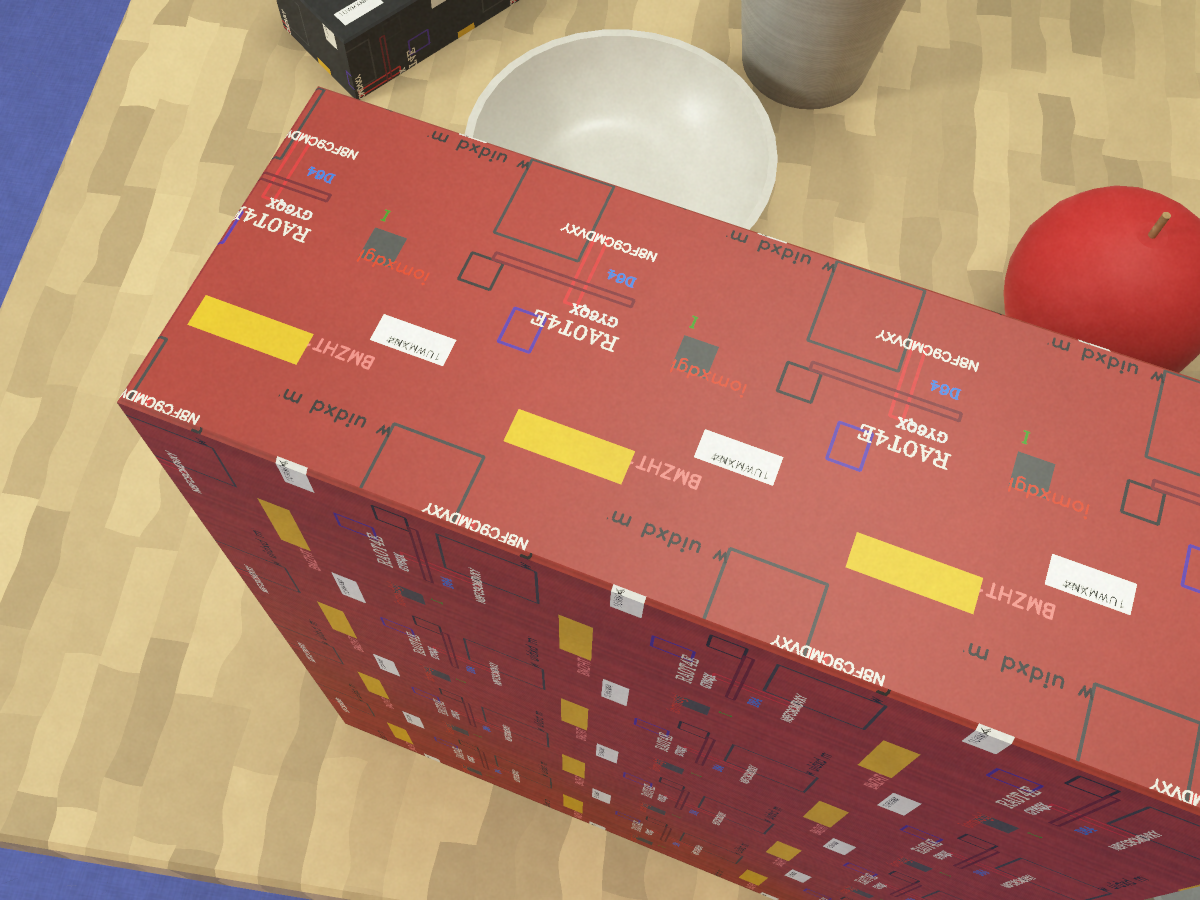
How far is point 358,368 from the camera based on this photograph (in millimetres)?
185

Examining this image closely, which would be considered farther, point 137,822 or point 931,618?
point 137,822

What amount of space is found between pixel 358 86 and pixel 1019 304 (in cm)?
25.0

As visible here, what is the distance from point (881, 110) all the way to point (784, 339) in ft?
1.039

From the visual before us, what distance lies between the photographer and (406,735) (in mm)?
346

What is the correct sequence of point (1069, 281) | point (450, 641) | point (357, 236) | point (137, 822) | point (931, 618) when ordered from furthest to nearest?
point (1069, 281) → point (137, 822) → point (450, 641) → point (357, 236) → point (931, 618)

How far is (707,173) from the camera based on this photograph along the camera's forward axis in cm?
45.2

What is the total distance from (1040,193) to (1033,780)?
0.334 metres

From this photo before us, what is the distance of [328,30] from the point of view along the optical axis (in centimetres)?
44.6

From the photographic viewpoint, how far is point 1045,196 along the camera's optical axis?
0.459 meters

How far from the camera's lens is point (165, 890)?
1.113 meters

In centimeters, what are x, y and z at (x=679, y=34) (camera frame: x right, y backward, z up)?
(3.1, -48.8, 16.3)

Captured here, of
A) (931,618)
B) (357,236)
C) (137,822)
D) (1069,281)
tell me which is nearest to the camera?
(931,618)

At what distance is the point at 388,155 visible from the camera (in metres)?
0.202

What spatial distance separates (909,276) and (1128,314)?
0.086 m

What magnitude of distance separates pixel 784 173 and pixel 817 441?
0.299 m

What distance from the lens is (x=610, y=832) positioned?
0.358 metres

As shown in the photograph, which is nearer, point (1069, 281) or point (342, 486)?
point (342, 486)

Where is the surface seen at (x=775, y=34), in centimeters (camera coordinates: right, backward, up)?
(6.2, -44.0, 14.7)

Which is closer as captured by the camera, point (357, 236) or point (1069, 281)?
point (357, 236)

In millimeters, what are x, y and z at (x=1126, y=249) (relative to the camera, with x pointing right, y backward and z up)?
(159, -376, 60)

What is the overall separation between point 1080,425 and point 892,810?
0.077 meters

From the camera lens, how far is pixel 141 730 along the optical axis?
36.8 centimetres
